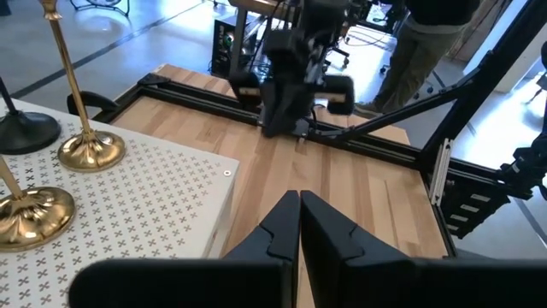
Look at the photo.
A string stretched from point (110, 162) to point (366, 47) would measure 4.705 meters.
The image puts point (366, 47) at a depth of 4.369 meters.
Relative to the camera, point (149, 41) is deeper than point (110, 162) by 2.792 meters.
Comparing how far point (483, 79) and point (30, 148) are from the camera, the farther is point (483, 79).
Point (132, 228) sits 0.268 meters from the camera.
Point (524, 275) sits 0.035 meters from the camera.
